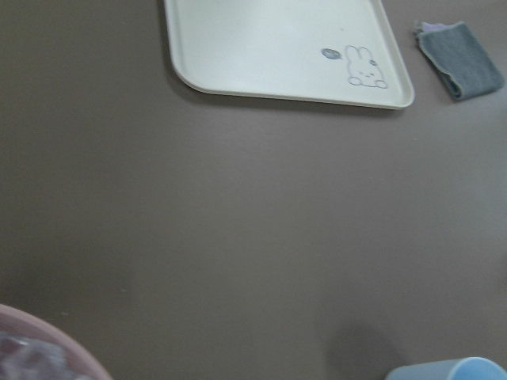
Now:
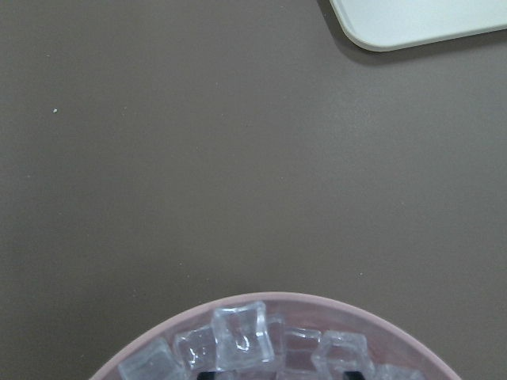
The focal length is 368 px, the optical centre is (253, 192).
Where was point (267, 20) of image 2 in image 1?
[104, 34]
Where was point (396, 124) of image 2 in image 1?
[195, 159]
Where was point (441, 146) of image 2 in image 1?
[228, 187]
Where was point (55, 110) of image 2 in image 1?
out of view
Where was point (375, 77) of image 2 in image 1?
[190, 114]
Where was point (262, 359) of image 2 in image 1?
out of view
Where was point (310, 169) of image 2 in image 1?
[100, 184]
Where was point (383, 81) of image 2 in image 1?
[196, 119]
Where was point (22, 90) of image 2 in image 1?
out of view
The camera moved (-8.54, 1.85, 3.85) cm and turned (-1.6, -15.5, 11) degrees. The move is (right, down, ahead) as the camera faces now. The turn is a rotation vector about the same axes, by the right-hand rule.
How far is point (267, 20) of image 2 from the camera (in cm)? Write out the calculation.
Match in image 1: (104, 34)
Lens distortion: small
With the camera's turn undone = (104, 34) rotated by (1.6, 15.5, -11) degrees = (183, 55)
Parallax in x = 183 − 267 = -84 px
Pixels from centre = 183 − 253 = -70 px
Depth = (focal length × move right − pixels from centre × move ahead) / parallax = (368 × (-8.54) − (-70) × 3.85) / (-84) = (-3142.72 − (-269.5)) / (-84) = -2873.22 / (-84) = 34.2 cm
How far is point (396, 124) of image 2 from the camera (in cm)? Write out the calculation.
Match in image 1: (195, 159)
Lens distortion: small
With the camera's turn undone = (195, 159) rotated by (1.6, 15.5, -11) degrees = (288, 151)
Parallax in x = 288 − 396 = -108 px
Pixels from centre = 288 − 253 = 35 px
Depth = (focal length × move right − pixels from centre × move ahead) / parallax = (368 × (-8.54) − 35 × 3.85) / (-108) = (-3142.72 − 134.75) / (-108) = -3277.47 / (-108) = 30.3 cm
